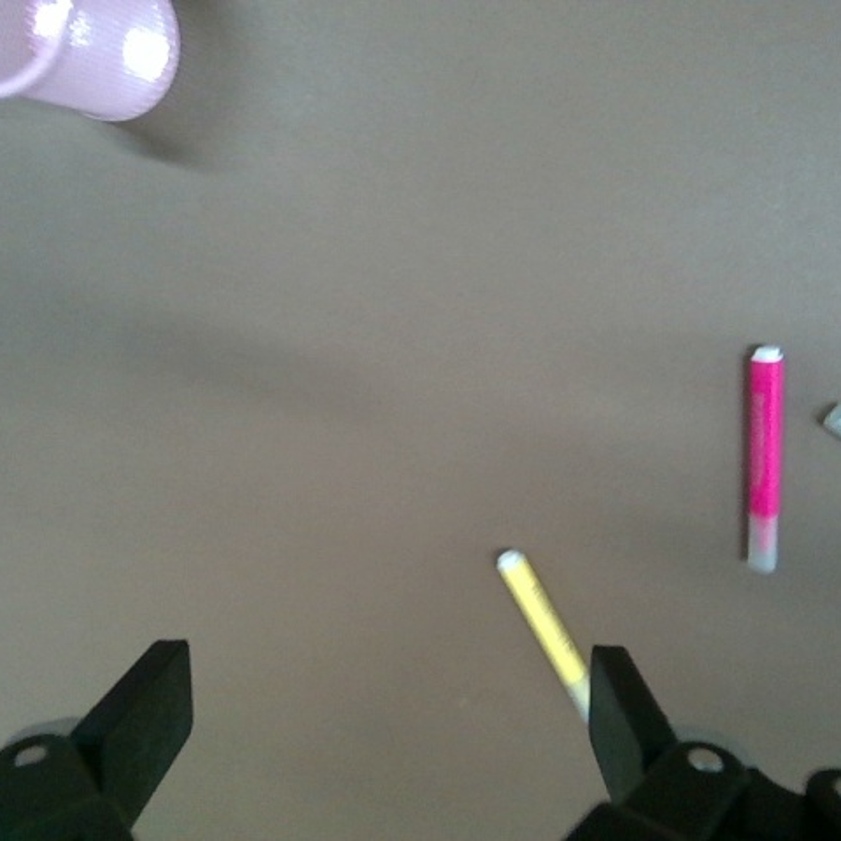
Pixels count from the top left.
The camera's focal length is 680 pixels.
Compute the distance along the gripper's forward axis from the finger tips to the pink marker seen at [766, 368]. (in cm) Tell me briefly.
20.4 cm forward.

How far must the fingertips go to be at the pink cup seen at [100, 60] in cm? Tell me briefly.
28.8 cm, roughly.

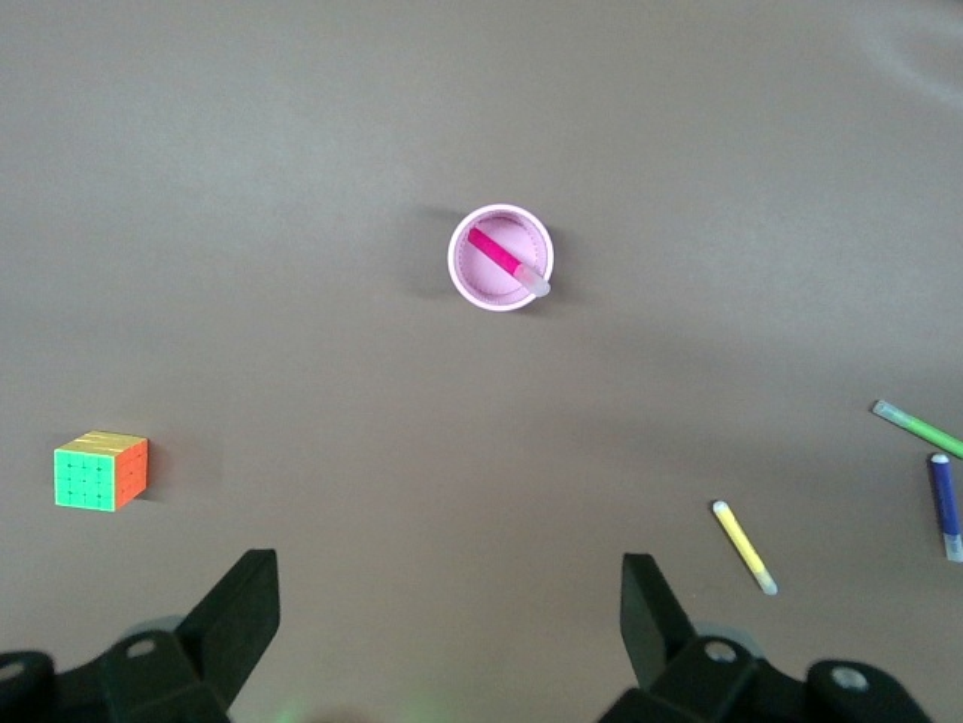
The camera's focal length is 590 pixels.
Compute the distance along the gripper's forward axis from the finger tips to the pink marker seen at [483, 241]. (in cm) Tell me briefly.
40.3 cm forward.

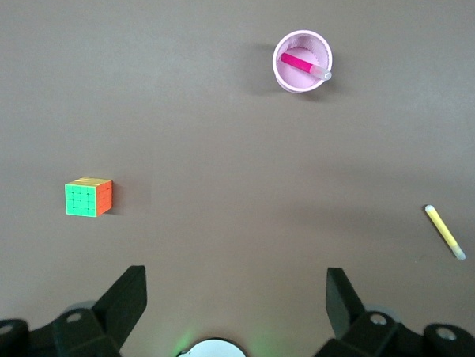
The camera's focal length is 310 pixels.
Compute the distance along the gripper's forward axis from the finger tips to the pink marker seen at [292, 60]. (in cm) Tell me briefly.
37.2 cm forward.

